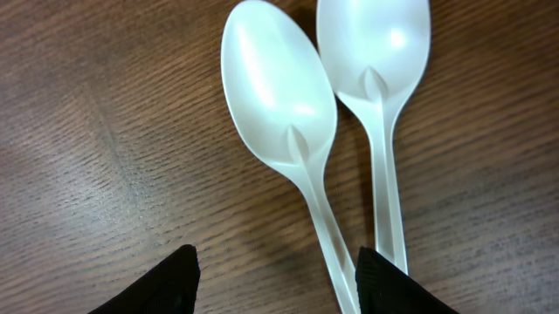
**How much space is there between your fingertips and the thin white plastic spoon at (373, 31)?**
8.9 cm.

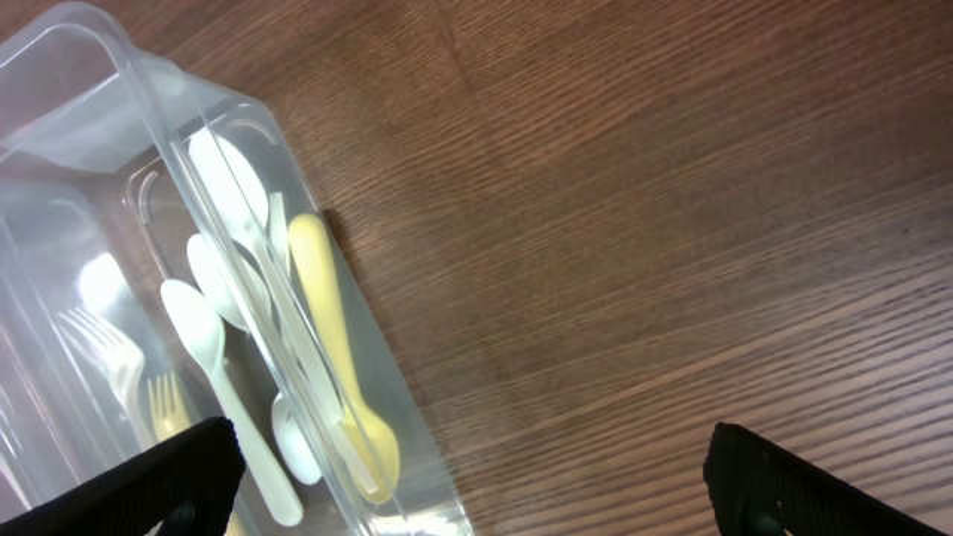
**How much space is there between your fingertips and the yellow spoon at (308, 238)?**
18.1 cm.

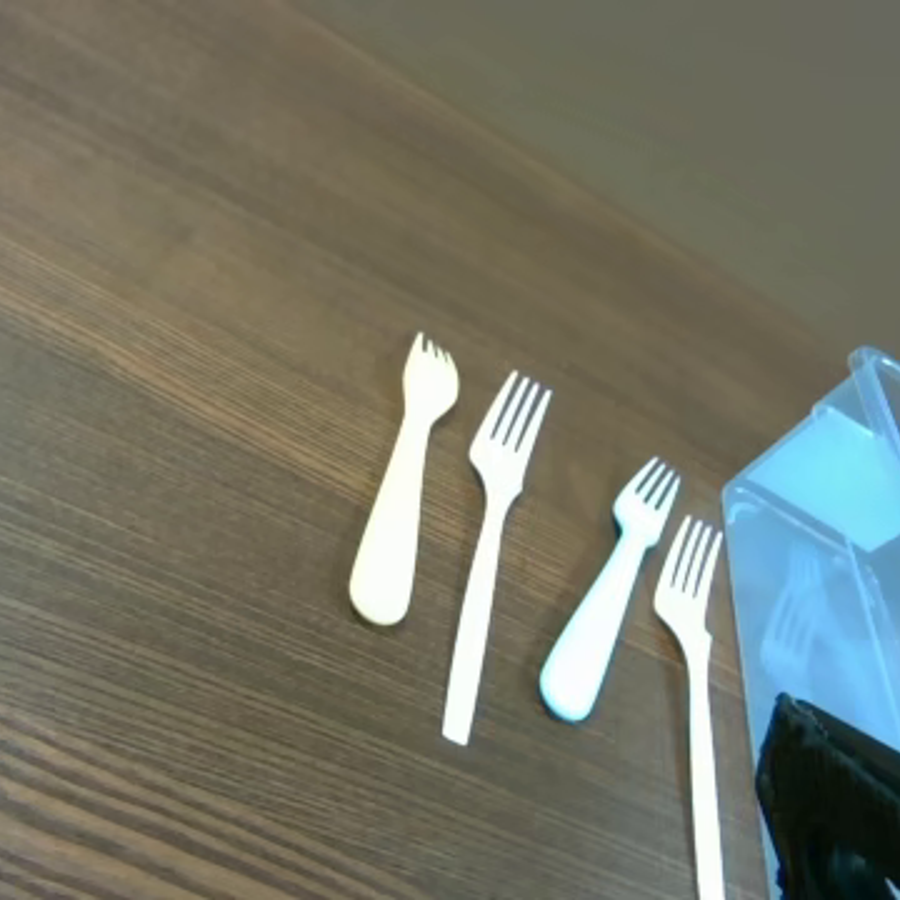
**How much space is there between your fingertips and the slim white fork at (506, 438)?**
27.7 cm.

